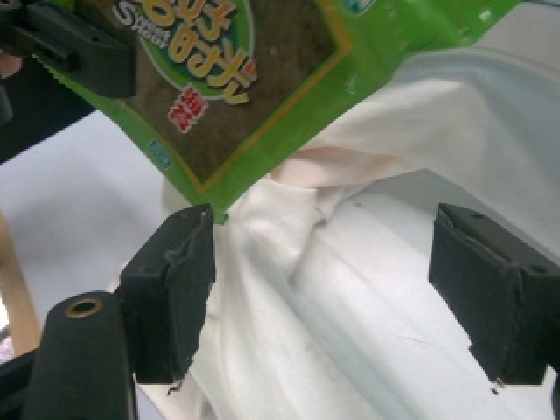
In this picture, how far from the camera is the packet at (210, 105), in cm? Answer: Around 13.1 cm.
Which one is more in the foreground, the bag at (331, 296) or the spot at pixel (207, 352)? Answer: Should be the spot at pixel (207, 352).
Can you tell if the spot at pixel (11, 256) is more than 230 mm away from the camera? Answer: Yep.
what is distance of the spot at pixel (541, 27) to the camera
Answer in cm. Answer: That's 14.8 cm.
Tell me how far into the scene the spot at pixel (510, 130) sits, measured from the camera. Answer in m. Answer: 0.178 m or so.
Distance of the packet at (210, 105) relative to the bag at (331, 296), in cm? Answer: It comes to 14.0 cm.
